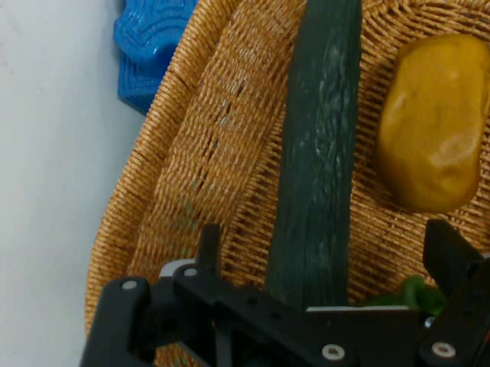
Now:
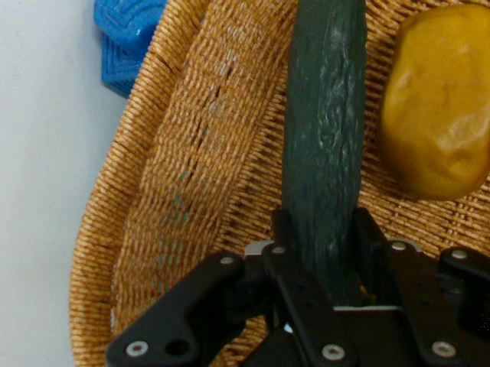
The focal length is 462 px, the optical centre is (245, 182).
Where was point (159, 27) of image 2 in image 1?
[178, 49]
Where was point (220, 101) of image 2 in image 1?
[231, 116]
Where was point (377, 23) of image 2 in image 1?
[378, 48]
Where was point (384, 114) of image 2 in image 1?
[381, 132]
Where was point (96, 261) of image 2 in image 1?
[112, 260]
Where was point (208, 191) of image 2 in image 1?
[217, 200]
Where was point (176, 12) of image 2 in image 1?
[194, 36]
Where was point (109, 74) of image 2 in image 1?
[125, 89]
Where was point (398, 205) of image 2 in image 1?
[394, 217]
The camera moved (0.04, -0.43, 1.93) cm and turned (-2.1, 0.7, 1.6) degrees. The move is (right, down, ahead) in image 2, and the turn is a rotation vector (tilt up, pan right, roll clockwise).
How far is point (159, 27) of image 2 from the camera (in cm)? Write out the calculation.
In image 1: (178, 49)
Lens distortion: small
Corrected for the turn = (178, 49) rotated by (2.1, -0.7, -1.6) degrees = (167, 32)
Parallax in x = 167 - 159 = 8 px, too small to triangulate
Estimated depth ≈ 22.9 cm
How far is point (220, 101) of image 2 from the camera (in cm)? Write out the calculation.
In image 1: (231, 116)
Lens distortion: small
Corrected for the turn = (231, 116) rotated by (2.1, -0.7, -1.6) degrees = (223, 99)
Parallax in x = 223 - 220 = 3 px, too small to triangulate
Estimated depth ≈ 26.6 cm
